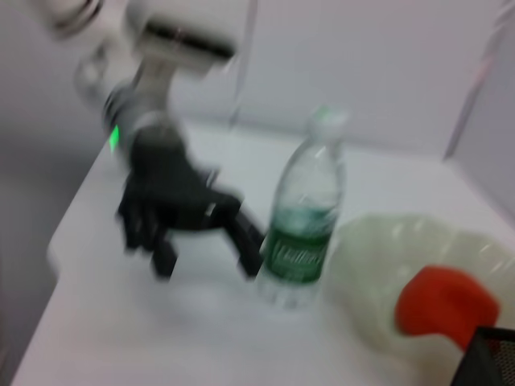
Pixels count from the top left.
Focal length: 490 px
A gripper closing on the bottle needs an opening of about 5.8 cm.
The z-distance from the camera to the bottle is 41.5 cm.
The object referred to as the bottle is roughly 18.4 cm long.
